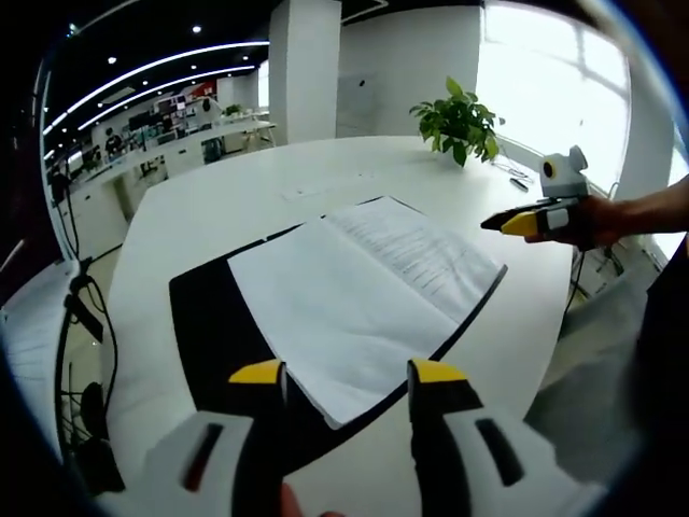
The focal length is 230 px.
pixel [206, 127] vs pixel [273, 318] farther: Pixel [206, 127].
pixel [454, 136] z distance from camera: 72.5 cm.
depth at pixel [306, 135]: 260.2 cm.
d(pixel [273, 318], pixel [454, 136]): 88.5 cm.
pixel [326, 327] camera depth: 24.6 cm.
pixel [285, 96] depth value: 211.1 cm.
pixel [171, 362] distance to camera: 18.9 cm.
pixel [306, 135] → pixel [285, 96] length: 61.6 cm.
